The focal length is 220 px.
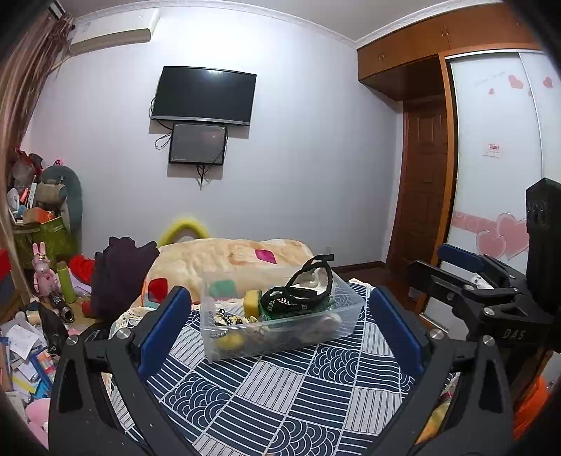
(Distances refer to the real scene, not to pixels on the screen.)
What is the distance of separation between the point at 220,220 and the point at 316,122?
3.761 feet

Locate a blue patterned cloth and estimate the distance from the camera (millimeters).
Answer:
(281, 393), 222 millimeters

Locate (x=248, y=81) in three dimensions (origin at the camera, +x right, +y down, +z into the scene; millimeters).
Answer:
(-242, -1083, 1328)

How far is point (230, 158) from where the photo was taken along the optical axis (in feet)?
4.939

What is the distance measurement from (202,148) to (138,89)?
744 mm

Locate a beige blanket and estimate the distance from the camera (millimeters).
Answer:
(228, 256), 810 millimeters

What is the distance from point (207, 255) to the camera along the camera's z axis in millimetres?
784

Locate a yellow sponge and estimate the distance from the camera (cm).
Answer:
[251, 302], 35.5 cm

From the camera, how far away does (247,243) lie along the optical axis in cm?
95.1

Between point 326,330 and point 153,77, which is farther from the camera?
point 153,77

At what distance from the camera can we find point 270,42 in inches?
52.85

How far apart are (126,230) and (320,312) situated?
159.1cm

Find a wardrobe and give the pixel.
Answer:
[501, 175]

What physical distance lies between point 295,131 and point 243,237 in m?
0.961

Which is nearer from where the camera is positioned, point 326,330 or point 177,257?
point 326,330

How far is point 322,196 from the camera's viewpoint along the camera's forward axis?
188.3cm

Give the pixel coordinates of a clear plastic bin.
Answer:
(347, 316)

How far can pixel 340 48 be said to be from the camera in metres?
1.579

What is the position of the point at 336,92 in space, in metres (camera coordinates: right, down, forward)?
(0.517, -1.259, 1.685)

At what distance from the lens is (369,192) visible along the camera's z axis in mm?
2093

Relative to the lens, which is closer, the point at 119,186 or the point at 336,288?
the point at 336,288

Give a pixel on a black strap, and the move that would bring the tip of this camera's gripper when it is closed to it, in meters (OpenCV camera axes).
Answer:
(298, 298), offset (0.024, 0.062, 0.148)

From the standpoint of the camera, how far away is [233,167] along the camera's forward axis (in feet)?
5.030
